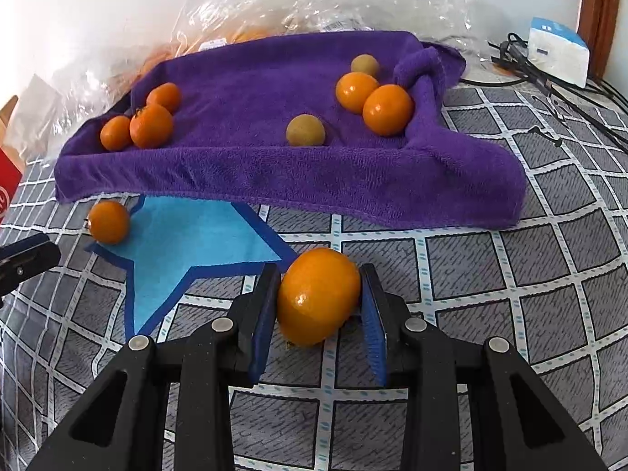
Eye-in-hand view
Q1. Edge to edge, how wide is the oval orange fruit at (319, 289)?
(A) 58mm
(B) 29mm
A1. B

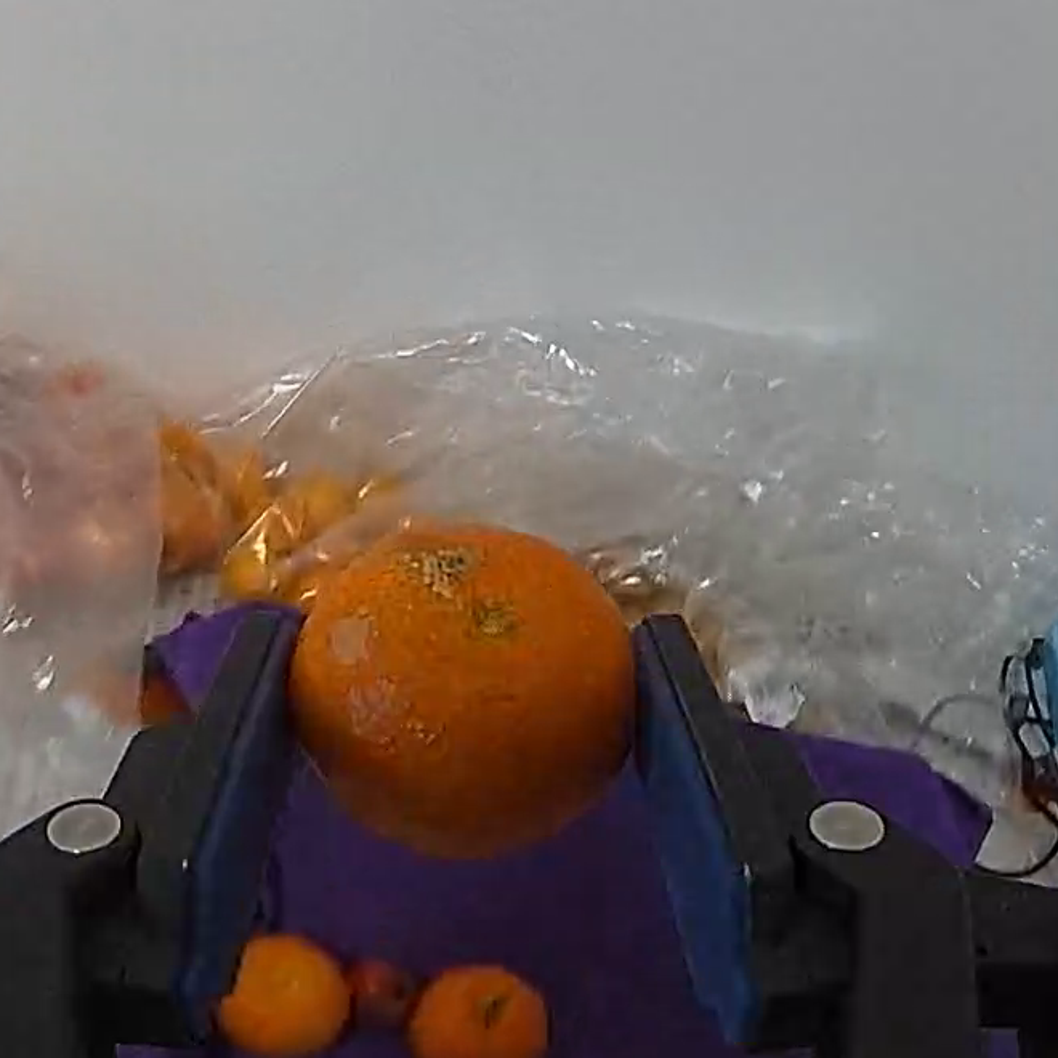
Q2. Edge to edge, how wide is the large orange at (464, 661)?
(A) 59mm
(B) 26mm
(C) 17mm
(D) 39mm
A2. D

